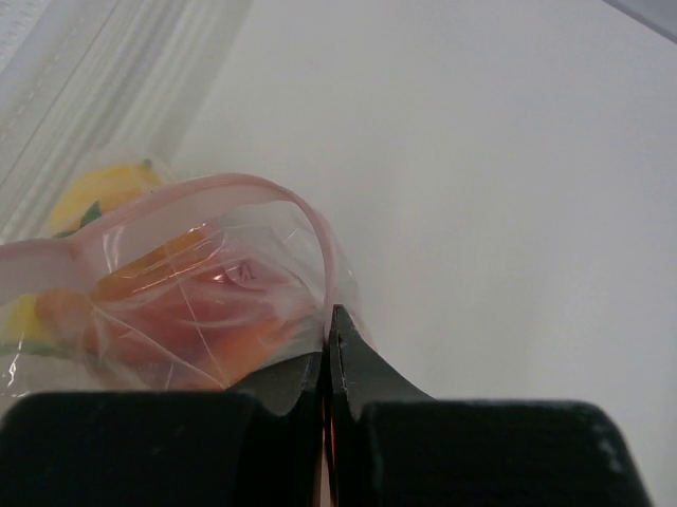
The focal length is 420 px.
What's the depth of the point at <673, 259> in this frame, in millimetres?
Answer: ~448mm.
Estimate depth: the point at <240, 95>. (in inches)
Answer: ~13.9in.
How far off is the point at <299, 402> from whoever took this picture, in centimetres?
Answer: ~7.1cm.
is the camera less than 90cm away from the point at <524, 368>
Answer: Yes.
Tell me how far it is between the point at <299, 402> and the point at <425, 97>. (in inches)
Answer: ~15.1in.
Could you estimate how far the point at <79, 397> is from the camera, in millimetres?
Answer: ~34mm.
